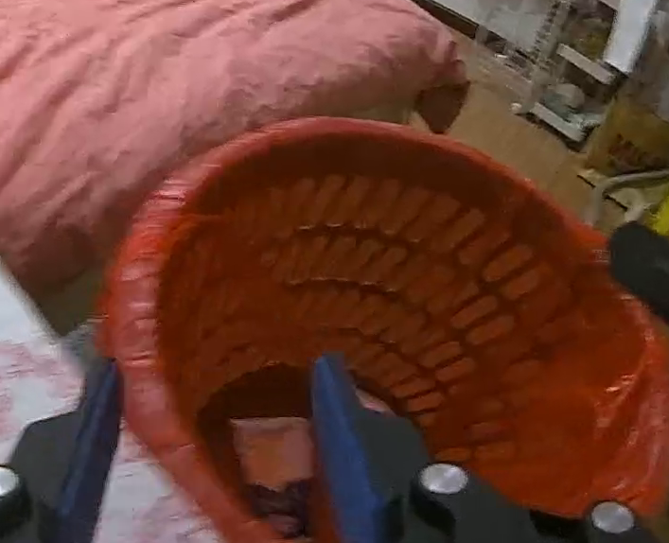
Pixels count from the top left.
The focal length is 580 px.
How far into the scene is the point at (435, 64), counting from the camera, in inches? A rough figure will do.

45 inches.

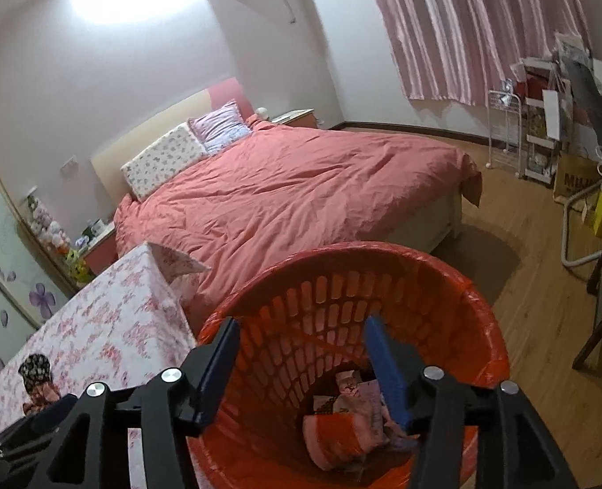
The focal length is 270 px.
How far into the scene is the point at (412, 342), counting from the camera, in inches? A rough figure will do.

12 inches.

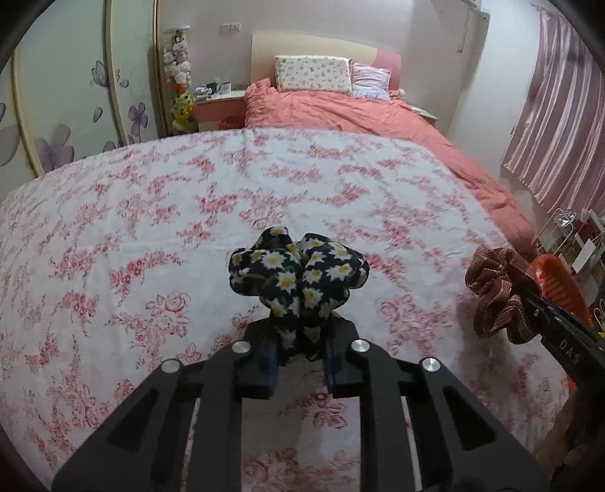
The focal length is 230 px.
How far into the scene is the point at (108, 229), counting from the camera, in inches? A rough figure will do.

7 inches.

